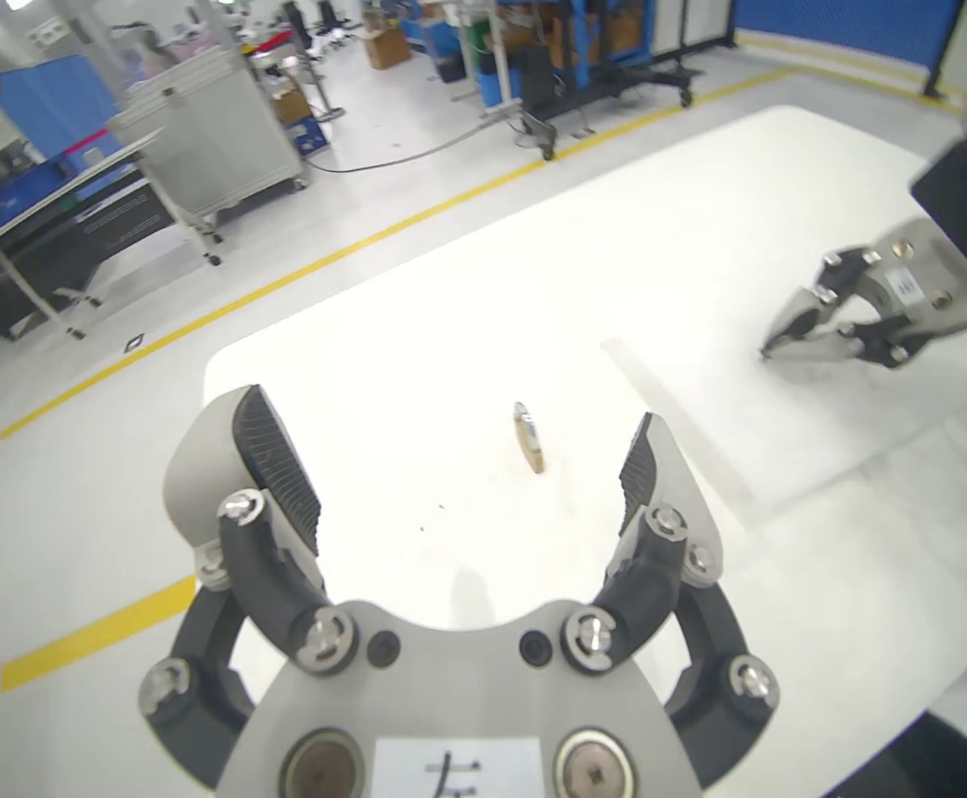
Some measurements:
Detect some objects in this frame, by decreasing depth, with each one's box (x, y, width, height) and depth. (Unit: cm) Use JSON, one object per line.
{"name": "cardboard box", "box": [366, 28, 45, 42], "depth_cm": 454.2}
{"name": "blue plastic bin", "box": [399, 20, 26, 32], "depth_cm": 443.3}
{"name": "cardboard box", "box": [419, 0, 27, 20], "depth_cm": 372.0}
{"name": "blue plastic bin", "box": [422, 20, 39, 38], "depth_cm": 352.0}
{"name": "cardboard box", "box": [273, 87, 39, 40], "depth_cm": 296.0}
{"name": "blue plastic bin", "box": [477, 68, 45, 39], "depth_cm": 268.5}
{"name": "cardboard box", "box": [484, 24, 53, 29], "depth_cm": 241.9}
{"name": "cardboard box", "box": [547, 13, 95, 56], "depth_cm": 225.6}
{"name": "blue metal rack", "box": [497, 0, 158, 88], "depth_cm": 214.9}
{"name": "white workbench", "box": [205, 107, 762, 691], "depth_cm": 34.3}
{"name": "small brown silver object", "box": [514, 402, 31, 72], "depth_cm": 26.7}

